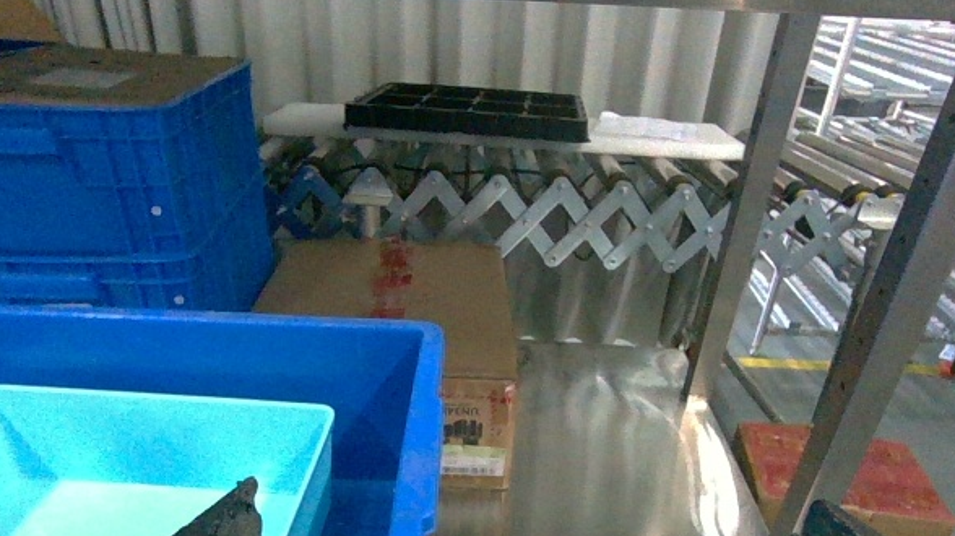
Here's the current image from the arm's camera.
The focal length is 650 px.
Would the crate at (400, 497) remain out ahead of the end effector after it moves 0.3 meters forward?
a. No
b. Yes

a.

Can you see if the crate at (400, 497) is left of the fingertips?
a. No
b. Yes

b.

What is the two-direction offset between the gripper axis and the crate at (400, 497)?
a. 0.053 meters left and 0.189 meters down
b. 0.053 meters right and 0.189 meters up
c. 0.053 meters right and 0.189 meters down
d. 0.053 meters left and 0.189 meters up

a.

